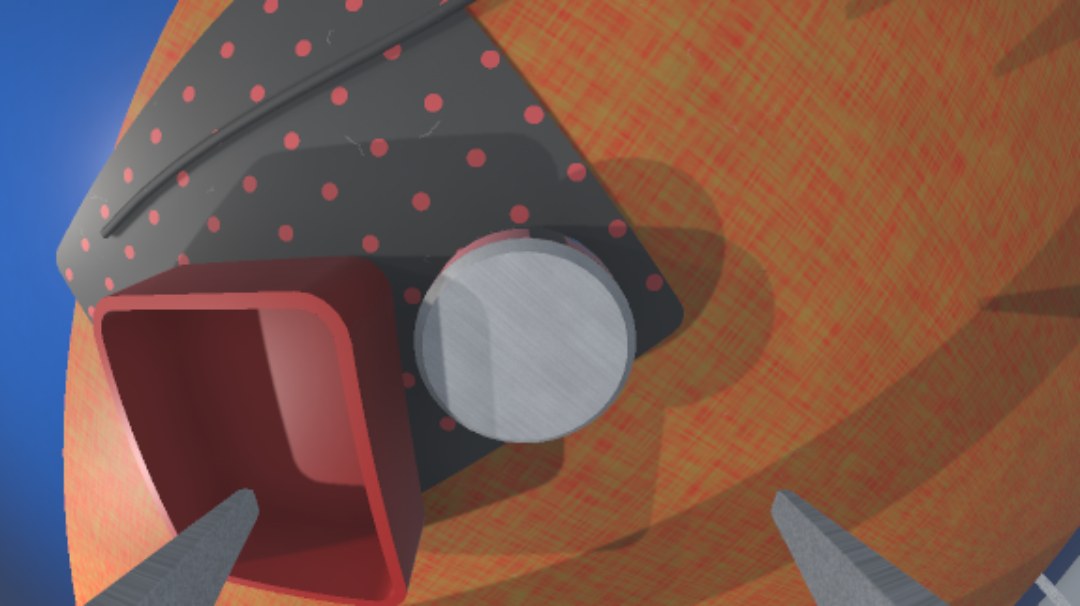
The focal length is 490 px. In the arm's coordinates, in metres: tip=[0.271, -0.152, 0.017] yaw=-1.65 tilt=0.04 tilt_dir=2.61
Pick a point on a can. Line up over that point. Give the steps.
Can: at (524, 336)
Spot straight below the gripper: (519, 326)
Gap right in the picture: about 0.002 m
Gap up in the picture: about -0.004 m
Picture right, in the arm's axes = (cos(yaw), sin(yaw)) = (cos(-1.65), sin(-1.65)) = (-0.079, -0.997)
Picture up, in the arm's axes = (-sin(yaw), cos(yaw)) = (0.997, -0.079)
Move = gap right * picture right + gap up * picture up = 0.002 * (-0.079, -0.997) + (-0.004) * (0.997, -0.079) = (-0.004, -0.002) m
New position = tip + move = (0.271, -0.152) + (-0.004, -0.002) = (0.267, -0.154) m
Distance to move = sqrt((-0.004)^2 + (-0.002)^2) = 0.004 m
Lined up to begin with (within 0.02 m)? 0.004 < 0.02, so yes
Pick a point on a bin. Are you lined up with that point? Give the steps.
Bin: at (275, 417)
Spot straight below the gripper: (519, 326)
Gap right in the picture: about -0.126 m
Gap up in the picture: about -0.066 m
Picture right, in the arm's axes = (cos(yaw), sin(yaw)) = (cos(-1.65), sin(-1.65)) = (-0.079, -0.997)
Picture up, in the arm's axes = (-sin(yaw), cos(yaw)) = (0.997, -0.079)
Move = gap right * picture right + gap up * picture up = -0.126 * (-0.079, -0.997) + (-0.066) * (0.997, -0.079) = (-0.056, 0.131) m
New position = tip + move = (0.271, -0.152) + (-0.056, 0.131) = (0.215, -0.021) m
Distance to move = sqrt((-0.056)^2 + 0.131^2) = 0.142 m
Lined up (within 0.02 m)? 0.142 >= 0.02, so no
